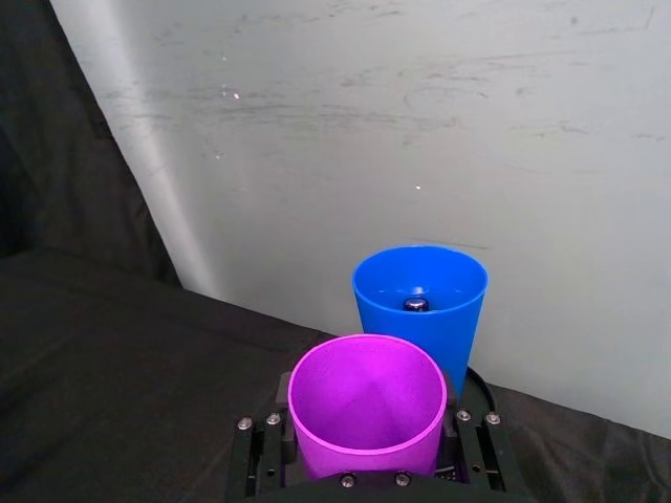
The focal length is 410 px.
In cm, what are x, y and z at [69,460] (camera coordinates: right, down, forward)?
(-21.8, 17.2, 33.7)

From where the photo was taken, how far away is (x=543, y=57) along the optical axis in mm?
457

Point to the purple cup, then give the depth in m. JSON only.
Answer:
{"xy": [367, 405], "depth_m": 0.144}

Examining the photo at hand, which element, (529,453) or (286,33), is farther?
(286,33)

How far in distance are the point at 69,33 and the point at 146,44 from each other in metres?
0.129

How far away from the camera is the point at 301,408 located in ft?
0.416

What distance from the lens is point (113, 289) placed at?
0.550 metres

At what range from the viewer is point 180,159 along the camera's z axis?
846 mm

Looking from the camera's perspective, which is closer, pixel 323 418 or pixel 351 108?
pixel 323 418

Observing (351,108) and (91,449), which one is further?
(351,108)

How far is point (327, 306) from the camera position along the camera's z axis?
0.866 meters

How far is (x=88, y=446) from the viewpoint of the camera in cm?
34.7

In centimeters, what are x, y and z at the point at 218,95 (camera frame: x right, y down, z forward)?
(-20.1, -27.1, 71.2)

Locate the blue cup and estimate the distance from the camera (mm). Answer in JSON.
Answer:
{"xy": [423, 299], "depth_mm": 231}

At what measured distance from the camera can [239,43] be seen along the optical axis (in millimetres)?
639

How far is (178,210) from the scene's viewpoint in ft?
3.072

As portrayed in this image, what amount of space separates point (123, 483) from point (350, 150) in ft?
1.654

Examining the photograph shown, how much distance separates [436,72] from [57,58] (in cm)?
62.4

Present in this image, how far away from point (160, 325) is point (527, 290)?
1.674ft
